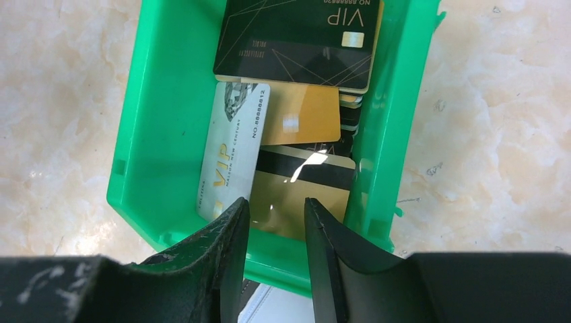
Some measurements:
To group a napkin with the green bin seen at column 169, row 95, which side of the photo, left or right, should it be placed on? Answer: left
If each object's y is its pixel distance from the top edge of the image, which is nearer zero, the pale grey credit card seen at column 240, row 97 or the black VIP card seen at column 292, row 40? Answer: the black VIP card
